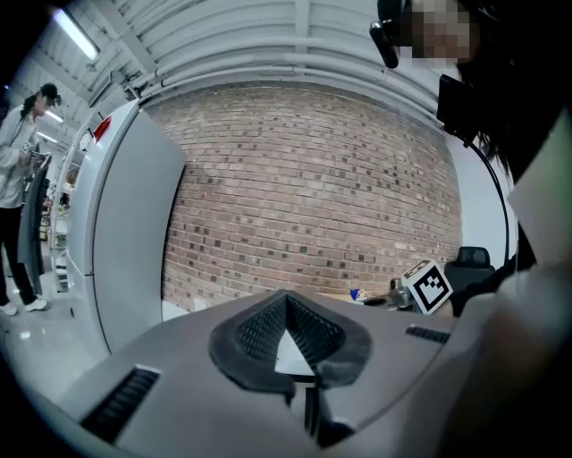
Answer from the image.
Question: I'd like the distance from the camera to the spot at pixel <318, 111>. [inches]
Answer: 35.5 in

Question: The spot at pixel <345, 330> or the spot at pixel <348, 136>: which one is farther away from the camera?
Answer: the spot at pixel <348, 136>

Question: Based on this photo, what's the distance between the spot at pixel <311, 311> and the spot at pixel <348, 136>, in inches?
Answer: 46.8 in

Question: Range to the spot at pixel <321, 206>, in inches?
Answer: 32.2 in

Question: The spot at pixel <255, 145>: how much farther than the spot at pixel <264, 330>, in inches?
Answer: 31.5 in

